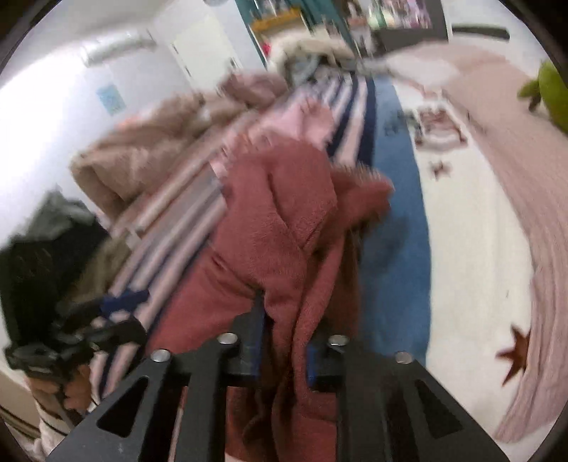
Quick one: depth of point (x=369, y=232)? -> 8.2 inches.
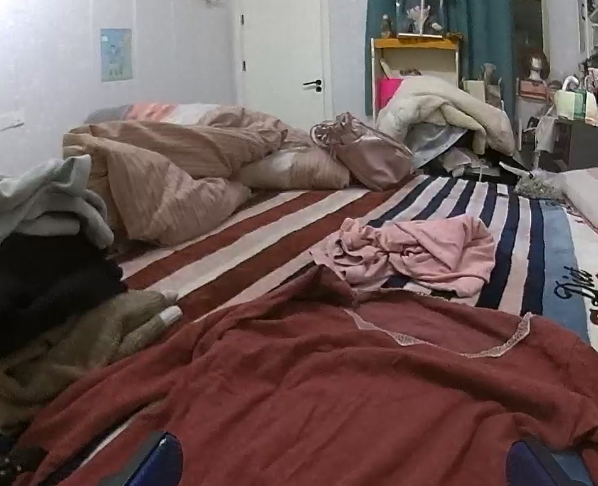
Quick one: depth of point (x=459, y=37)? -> 91.3 inches.
